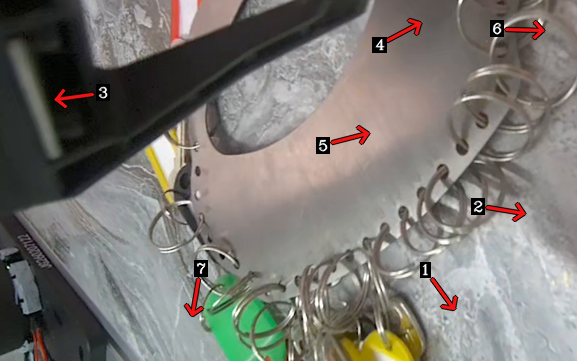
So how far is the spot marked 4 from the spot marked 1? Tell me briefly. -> Close to 82 millimetres.
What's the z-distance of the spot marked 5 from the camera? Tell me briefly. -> 158 millimetres.
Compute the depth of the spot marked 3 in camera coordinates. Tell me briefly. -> Looks like 106 millimetres.
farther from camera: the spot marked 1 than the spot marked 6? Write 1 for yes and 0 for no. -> 1
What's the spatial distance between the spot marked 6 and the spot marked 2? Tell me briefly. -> approx 46 millimetres
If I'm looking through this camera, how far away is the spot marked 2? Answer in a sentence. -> Its depth is about 122 millimetres.
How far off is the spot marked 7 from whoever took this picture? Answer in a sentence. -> Its depth is about 277 millimetres.
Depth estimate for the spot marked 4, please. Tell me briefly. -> 137 millimetres.
